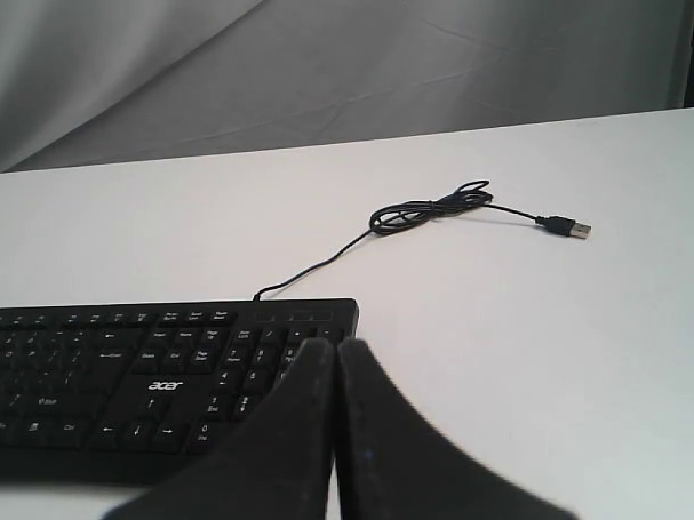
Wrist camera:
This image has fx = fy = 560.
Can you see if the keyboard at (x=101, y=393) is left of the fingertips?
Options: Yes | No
Yes
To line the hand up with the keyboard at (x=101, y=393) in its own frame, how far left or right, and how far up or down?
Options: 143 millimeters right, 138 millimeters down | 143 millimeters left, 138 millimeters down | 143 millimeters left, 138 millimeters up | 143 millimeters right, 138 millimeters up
143 millimeters left, 138 millimeters down
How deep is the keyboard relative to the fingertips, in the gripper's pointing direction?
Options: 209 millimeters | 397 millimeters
209 millimeters
